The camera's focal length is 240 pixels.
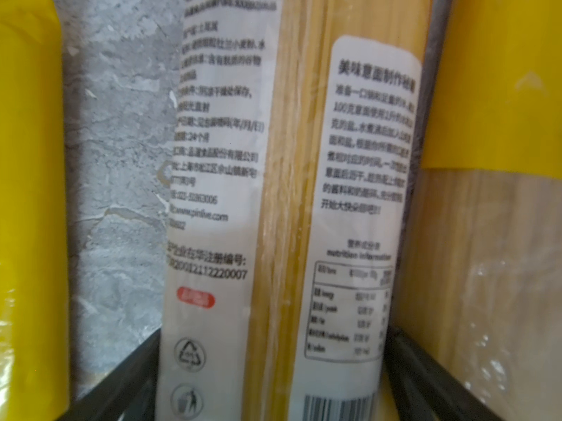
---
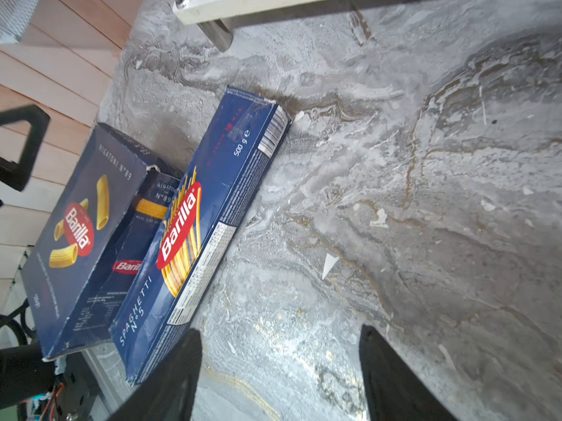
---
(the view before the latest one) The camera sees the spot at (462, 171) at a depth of eight centimetres.
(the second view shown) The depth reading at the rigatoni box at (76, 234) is twenty-four centimetres.
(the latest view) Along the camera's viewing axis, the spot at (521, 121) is fourteen centimetres out.
